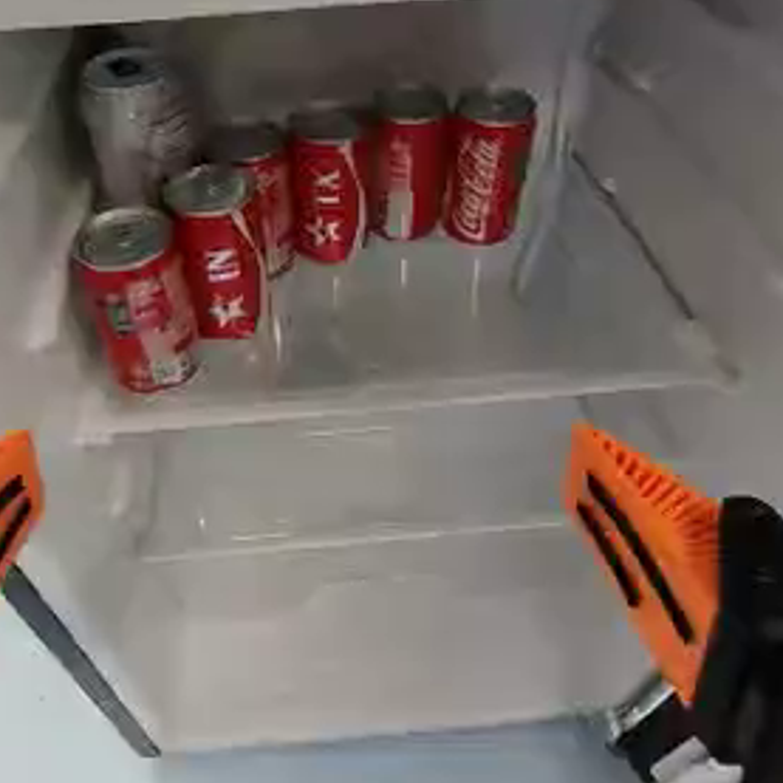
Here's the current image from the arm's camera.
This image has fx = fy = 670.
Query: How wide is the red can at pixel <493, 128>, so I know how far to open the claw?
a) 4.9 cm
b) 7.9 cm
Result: a
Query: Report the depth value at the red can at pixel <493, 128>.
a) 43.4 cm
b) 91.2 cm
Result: a
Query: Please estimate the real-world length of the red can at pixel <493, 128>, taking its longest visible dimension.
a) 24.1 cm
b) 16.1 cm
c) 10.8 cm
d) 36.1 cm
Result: c
